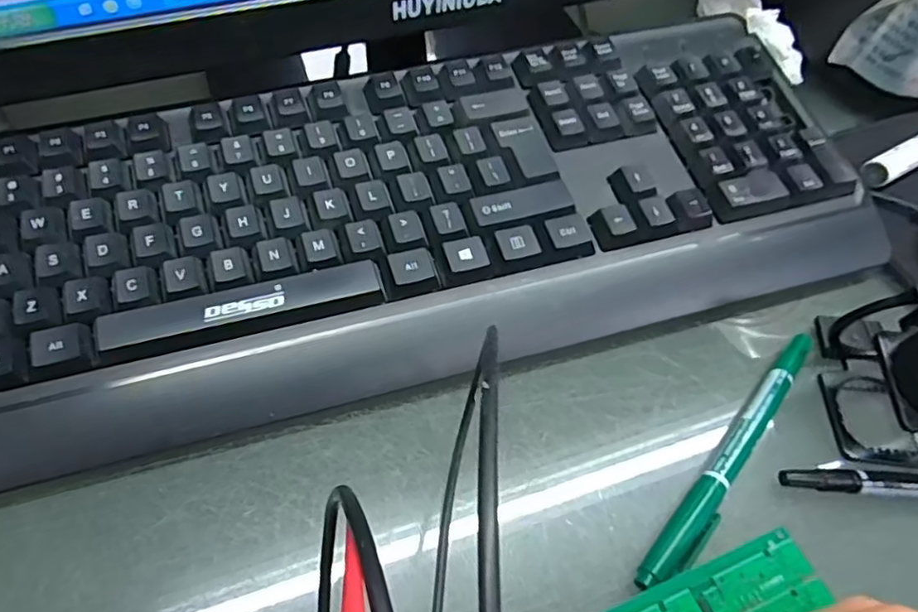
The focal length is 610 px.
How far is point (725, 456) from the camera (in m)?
0.237
